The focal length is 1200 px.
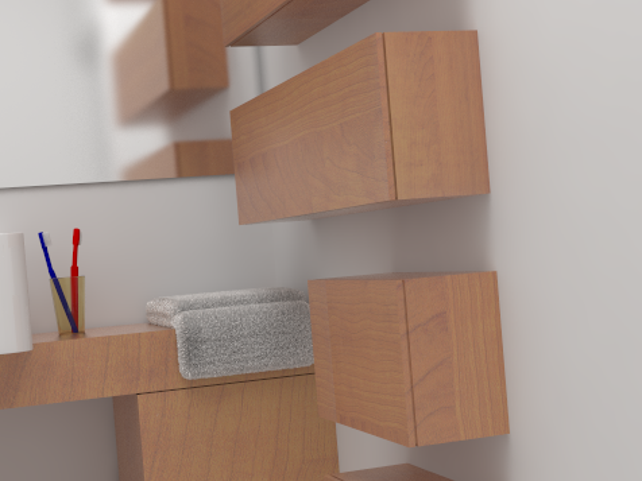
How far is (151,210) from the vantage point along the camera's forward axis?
280 cm

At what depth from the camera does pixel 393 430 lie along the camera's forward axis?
1.79m

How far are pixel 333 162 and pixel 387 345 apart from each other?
34 cm

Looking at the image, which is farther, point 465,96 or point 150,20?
point 150,20

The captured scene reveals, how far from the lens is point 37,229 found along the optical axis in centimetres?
272

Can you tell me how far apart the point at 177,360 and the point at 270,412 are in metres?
0.23

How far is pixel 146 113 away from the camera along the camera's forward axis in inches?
110

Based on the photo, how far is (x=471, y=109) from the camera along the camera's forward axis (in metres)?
1.78

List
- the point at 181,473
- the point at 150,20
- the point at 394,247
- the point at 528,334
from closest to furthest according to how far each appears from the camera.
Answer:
the point at 528,334 → the point at 394,247 → the point at 181,473 → the point at 150,20

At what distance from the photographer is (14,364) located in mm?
2346

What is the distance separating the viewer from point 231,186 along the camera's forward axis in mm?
2866

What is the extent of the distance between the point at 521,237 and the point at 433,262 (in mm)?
315

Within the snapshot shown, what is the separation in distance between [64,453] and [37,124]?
752 mm

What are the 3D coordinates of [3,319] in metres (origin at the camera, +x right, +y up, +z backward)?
(-0.57, -0.14, -2.16)

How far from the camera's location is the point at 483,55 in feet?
5.83

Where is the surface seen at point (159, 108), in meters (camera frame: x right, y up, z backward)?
(-0.38, 0.31, -2.81)

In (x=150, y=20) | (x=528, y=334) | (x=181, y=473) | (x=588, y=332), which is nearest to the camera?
(x=588, y=332)

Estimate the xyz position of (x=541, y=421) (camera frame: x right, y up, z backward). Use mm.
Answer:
(312, -256, -1691)

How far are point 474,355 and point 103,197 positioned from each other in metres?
1.26

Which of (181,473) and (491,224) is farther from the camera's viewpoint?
(181,473)

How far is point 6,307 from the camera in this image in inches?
85.1

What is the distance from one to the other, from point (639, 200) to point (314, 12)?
1.00 metres

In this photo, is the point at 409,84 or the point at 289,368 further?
the point at 289,368
